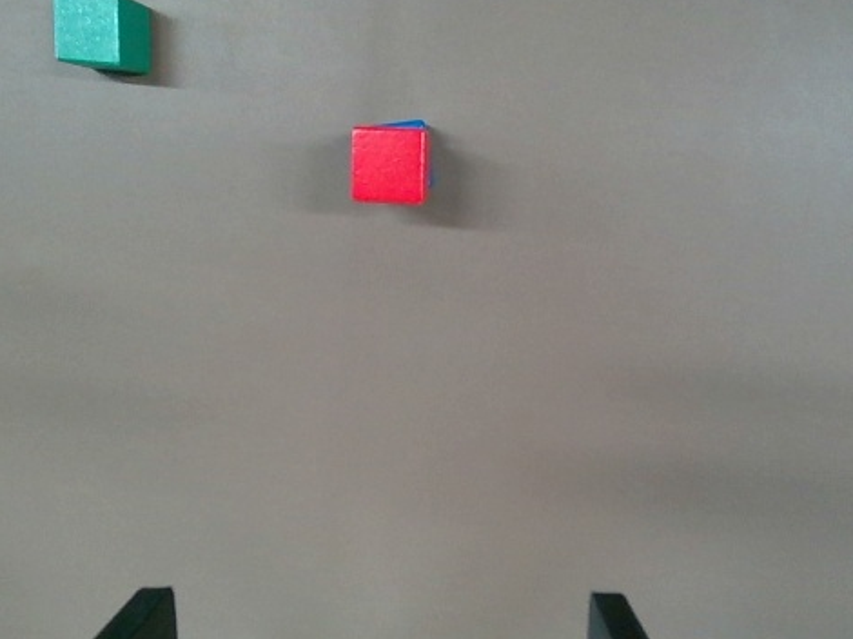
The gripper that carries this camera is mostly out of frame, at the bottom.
Question: From fingertips to the red block near <391, 166>, what's the distance (cm)?
Answer: The red block near <391, 166> is 36.3 cm away.

